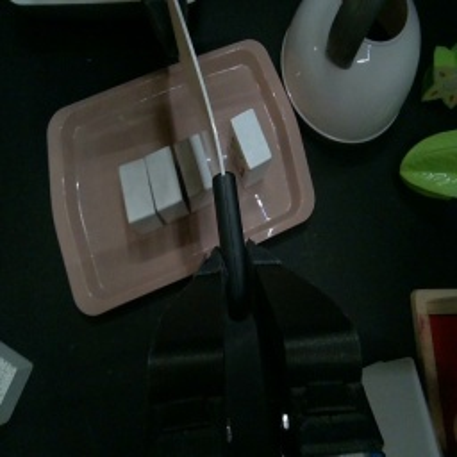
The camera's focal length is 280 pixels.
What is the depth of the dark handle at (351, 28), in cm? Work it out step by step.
Physical size ≈ 2.4 cm
Opposite edges: (335, 20), (365, 35)
Apparent size = √((365 - 335)² + (35 - 20)²) = 34 px
Depth = focal length × physical size / apparent size = 280 × 2.4 / 34 = 19.8 cm
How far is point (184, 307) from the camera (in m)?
0.09
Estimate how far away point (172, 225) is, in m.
0.26
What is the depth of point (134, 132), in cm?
27.9
